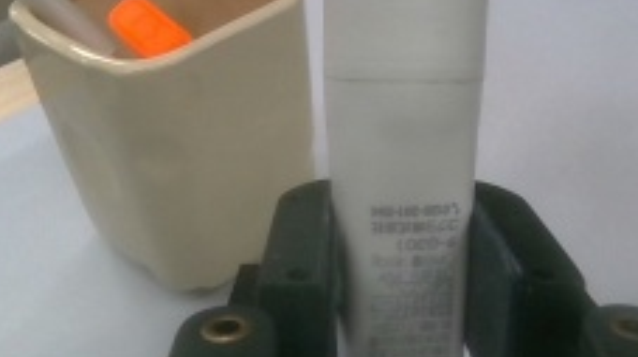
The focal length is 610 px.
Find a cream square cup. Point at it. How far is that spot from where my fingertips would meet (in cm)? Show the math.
Where the fingertips would meet: at (389, 234), depth ≈ 11.4 cm
Cream square cup: at (181, 125), depth ≈ 18.8 cm
Ahead = object depth − fingertip depth = 18.8 − 11.4 = 7.4 cm
Right of the fingertips ≈ -5.8 cm
Down from the fingertips ≈ -2.9 cm
Total distance = √(ahead² + right² + down²) = √(7.4² + (-5.8)² + (-2.9)²) = 9.8 cm
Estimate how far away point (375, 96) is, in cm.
8.0
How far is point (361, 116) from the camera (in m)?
0.081
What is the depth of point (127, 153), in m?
0.191
